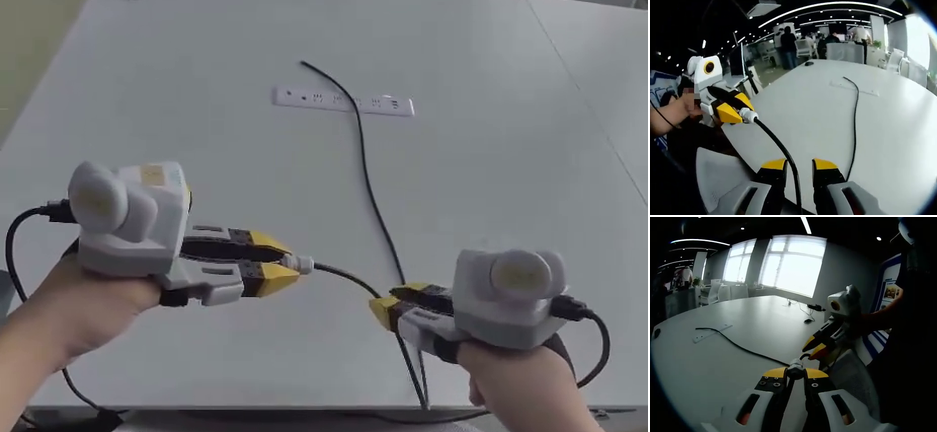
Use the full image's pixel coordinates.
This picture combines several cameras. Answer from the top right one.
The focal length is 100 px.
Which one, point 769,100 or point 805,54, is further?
point 805,54

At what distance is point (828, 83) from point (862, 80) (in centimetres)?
25.2

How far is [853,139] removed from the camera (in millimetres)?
271

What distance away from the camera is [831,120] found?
359 mm

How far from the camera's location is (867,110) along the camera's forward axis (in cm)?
34.2

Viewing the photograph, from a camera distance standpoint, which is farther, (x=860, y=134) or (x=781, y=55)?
(x=781, y=55)

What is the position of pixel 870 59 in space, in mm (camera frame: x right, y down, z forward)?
(2342, -1507, 2105)

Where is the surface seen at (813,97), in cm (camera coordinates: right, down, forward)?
(10.0, -4.9, 49.7)

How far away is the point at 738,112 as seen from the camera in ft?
0.421

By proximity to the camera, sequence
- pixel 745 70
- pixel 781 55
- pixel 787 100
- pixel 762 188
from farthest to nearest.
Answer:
pixel 781 55 > pixel 745 70 > pixel 787 100 > pixel 762 188

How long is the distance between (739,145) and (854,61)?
4.047 feet

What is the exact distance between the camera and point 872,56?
2.022 metres

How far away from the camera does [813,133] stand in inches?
13.09

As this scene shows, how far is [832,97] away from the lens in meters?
0.466

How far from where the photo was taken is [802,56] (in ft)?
9.052

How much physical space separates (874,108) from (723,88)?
53.2 centimetres

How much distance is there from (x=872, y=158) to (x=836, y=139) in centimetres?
14.0

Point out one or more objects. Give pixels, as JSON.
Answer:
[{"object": "cable", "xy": [777, 143]}]
